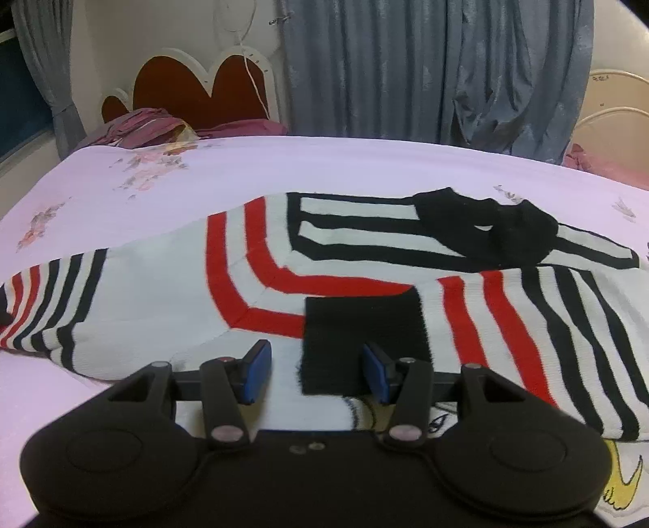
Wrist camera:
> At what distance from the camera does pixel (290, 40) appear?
108.4 centimetres
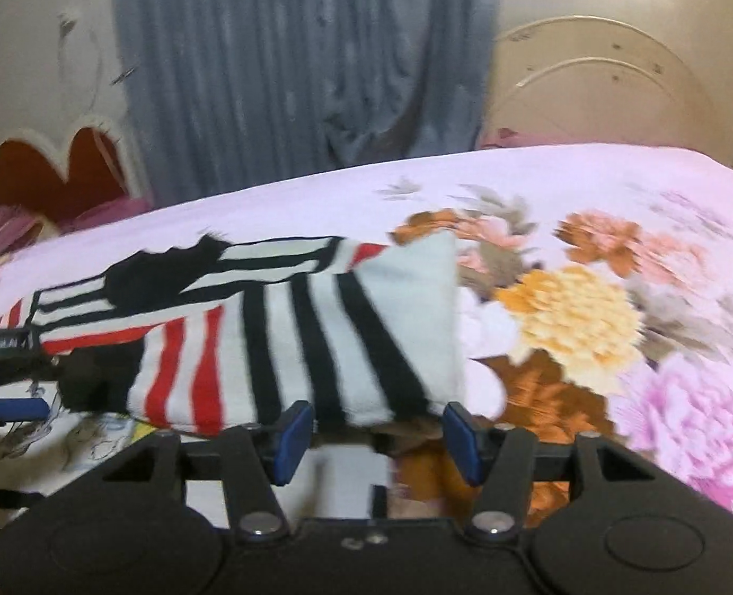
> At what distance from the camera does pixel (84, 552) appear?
3.8 centimetres
